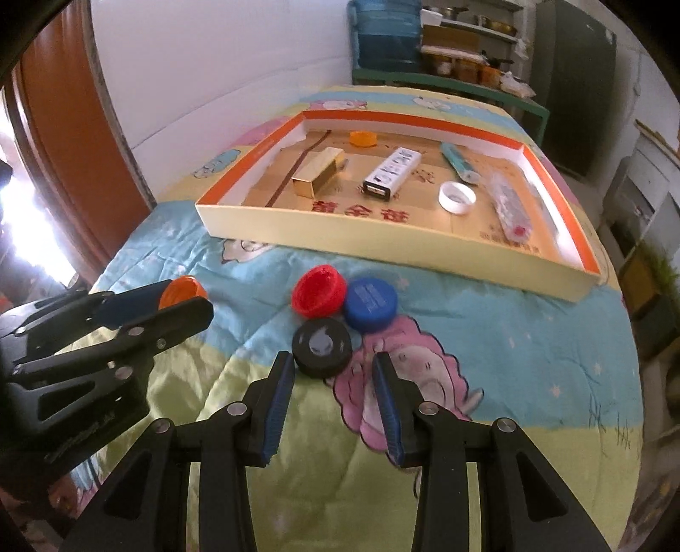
Of pixel (281,490) and the tan box at (319,171), the camera is closer to pixel (281,490).
The white cap at (457,197) appears at a camera distance of 192 millimetres.
The black cap at (322,347) appears at a camera distance of 123 millimetres.
